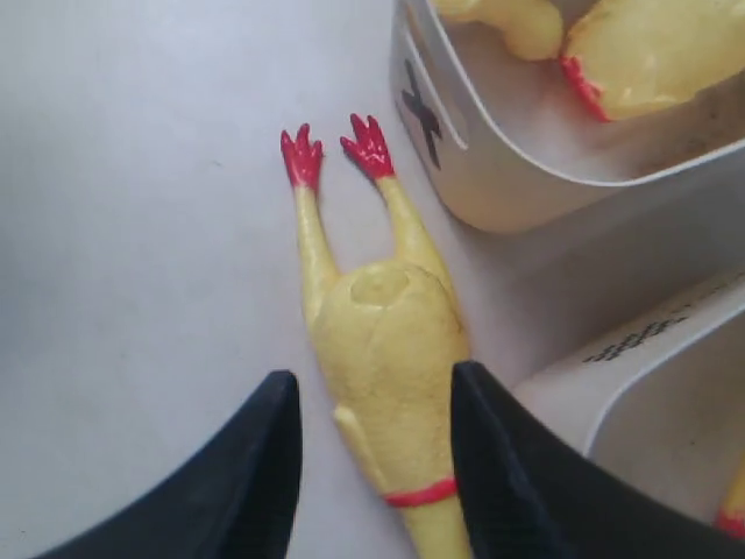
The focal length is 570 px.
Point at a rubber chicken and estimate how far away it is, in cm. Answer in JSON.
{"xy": [389, 338], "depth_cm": 27.9}
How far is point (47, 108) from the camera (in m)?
0.359
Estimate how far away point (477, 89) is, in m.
0.376
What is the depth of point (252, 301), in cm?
34.1
